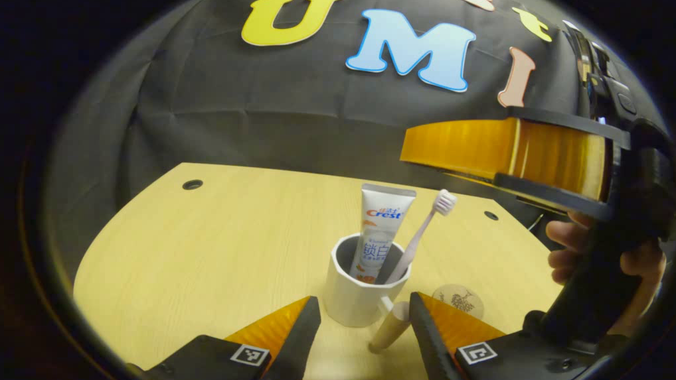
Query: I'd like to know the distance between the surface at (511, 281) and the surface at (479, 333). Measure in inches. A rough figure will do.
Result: 16
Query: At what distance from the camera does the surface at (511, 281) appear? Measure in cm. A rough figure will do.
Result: 30
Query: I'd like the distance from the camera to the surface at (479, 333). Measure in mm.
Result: 66
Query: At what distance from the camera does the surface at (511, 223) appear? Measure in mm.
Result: 581
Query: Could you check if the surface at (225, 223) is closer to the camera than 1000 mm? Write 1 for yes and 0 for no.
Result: 1
